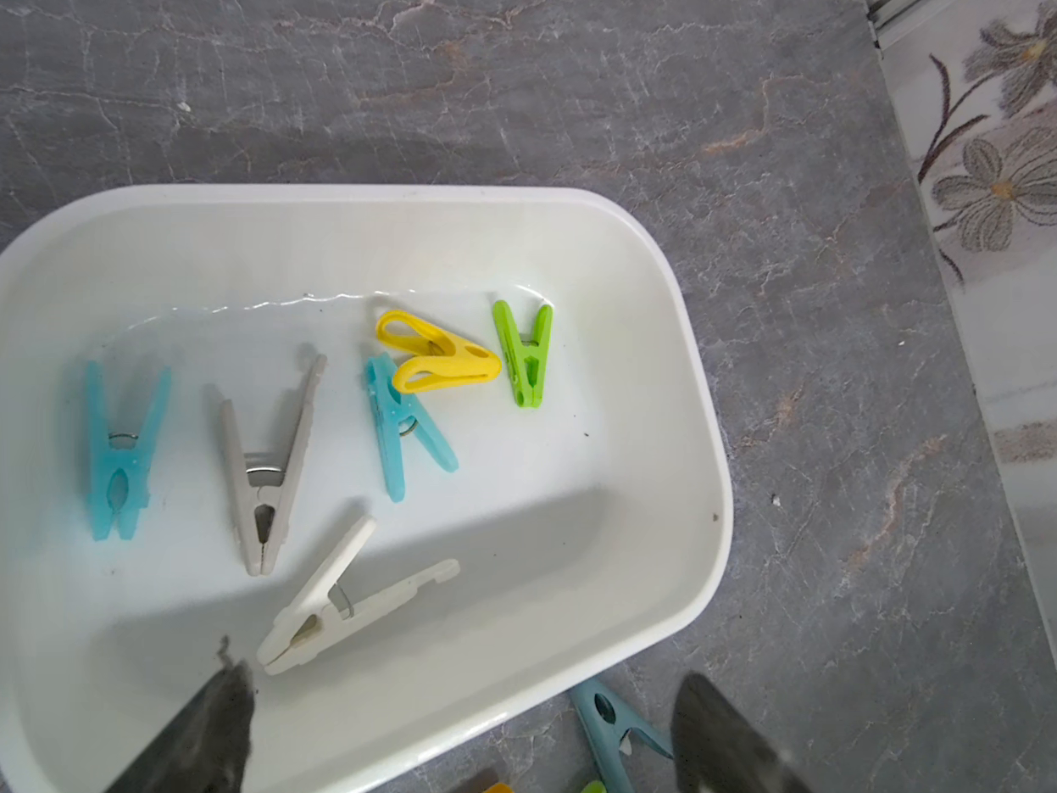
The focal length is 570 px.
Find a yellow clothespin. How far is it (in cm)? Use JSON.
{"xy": [451, 362], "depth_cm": 23.5}
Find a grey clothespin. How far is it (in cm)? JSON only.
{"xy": [264, 482], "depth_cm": 20.6}
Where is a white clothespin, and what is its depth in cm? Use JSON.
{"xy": [309, 627], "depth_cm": 20.7}
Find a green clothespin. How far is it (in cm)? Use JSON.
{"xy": [524, 354], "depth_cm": 26.6}
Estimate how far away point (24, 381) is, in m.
0.156
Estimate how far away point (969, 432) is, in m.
0.451
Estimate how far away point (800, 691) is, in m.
0.316
